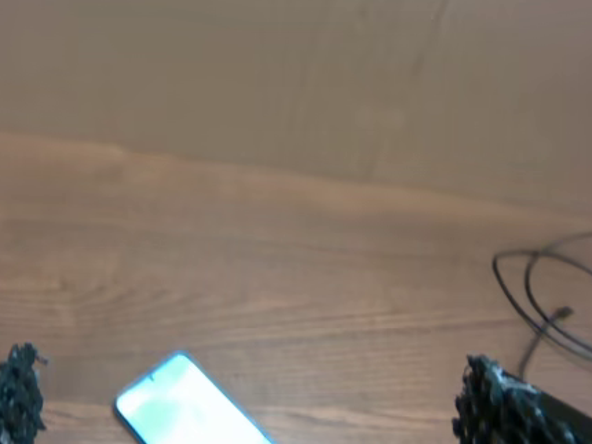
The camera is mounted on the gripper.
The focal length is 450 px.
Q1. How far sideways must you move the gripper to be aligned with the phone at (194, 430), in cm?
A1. 4.8 cm to the left.

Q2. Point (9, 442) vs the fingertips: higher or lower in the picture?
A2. Lower.

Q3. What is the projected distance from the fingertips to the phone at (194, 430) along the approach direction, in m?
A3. 0.174 m.

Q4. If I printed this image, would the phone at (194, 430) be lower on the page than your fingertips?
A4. Yes.

